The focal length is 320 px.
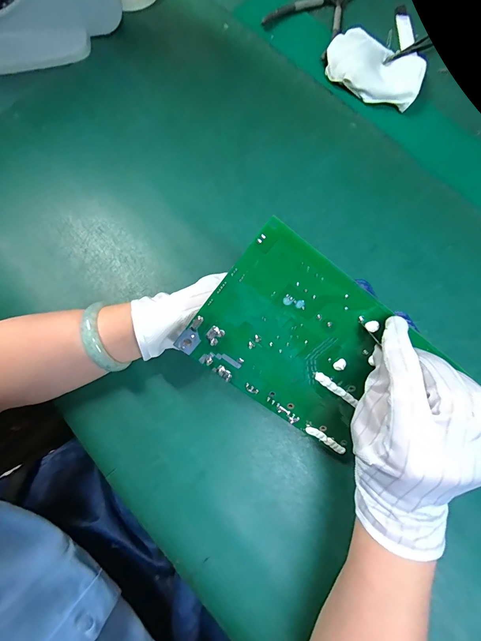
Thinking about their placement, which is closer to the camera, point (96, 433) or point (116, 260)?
point (96, 433)

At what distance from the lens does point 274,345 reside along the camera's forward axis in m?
0.260

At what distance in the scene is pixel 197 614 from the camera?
0.331 m

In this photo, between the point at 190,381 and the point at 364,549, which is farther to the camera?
the point at 190,381

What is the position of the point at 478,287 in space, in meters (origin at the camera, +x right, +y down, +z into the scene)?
(0.277, -0.039, 0.368)

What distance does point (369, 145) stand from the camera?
1.346ft

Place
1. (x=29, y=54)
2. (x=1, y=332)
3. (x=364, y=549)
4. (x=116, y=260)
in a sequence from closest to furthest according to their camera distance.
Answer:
(x=364, y=549) → (x=1, y=332) → (x=116, y=260) → (x=29, y=54)

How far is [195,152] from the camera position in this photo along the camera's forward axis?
0.400m

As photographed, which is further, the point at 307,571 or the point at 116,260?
the point at 116,260

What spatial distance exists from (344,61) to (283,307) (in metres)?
0.383

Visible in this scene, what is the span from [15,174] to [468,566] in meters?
0.653

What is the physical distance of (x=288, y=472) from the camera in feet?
1.057

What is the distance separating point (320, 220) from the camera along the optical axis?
1.279ft

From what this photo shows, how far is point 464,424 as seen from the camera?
0.185 m

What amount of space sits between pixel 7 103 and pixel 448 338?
2.024 ft

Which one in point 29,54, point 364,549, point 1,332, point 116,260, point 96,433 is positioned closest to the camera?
point 364,549

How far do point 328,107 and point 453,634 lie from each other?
0.588 meters

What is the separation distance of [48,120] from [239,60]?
268 mm

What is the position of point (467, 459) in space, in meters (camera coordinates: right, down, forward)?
(0.134, 0.082, 0.186)

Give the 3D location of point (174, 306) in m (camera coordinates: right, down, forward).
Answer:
(-0.058, -0.012, 0.279)

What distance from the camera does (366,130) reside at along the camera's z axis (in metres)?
0.415

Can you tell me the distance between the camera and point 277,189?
1.283 feet
